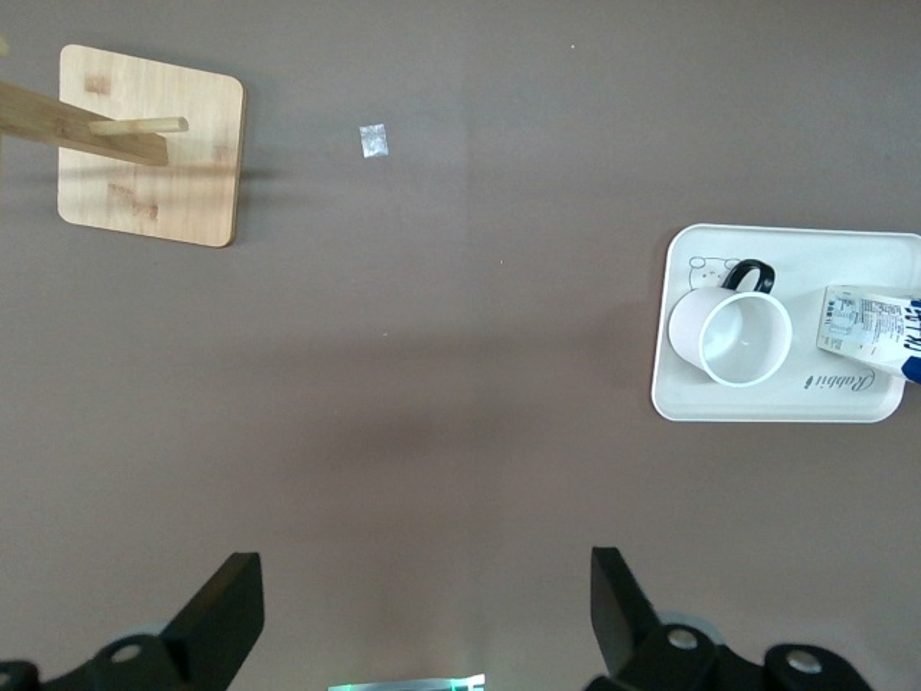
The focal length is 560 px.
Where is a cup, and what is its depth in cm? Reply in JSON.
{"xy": [744, 339], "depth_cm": 61.2}
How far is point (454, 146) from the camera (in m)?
0.555
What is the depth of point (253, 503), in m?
0.619
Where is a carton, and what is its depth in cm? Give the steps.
Position in the image: (871, 324)
Endpoints: (868, 364), (879, 290)
Span in the image = √((879 − 868)² + (364 − 290)²) = 75 px
Actual span ≈ 7.6 cm
Distance = focal length × actual span / span in the image = 560 × 7.6 / 75 = 56.7 cm
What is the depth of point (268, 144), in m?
0.540
